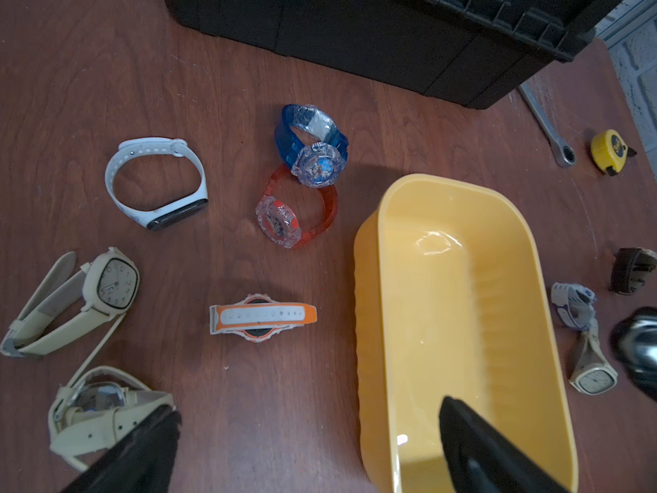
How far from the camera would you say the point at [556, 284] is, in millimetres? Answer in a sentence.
From the viewpoint of this photo, the point at [556, 284] is 342 millimetres away.
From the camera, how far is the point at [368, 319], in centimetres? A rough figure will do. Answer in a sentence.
Seen from the camera, the point at [368, 319] lies at a depth of 21 centimetres.
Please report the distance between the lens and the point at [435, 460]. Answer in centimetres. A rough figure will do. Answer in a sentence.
Seen from the camera, the point at [435, 460] lies at a depth of 23 centimetres.
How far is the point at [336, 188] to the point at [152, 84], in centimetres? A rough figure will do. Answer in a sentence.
The direct distance between the point at [336, 188] and the point at [152, 84] works out to 18 centimetres.
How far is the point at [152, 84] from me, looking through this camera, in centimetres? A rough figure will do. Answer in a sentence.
The z-distance from the camera to the point at [152, 84] is 23 centimetres.
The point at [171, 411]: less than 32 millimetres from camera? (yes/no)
No
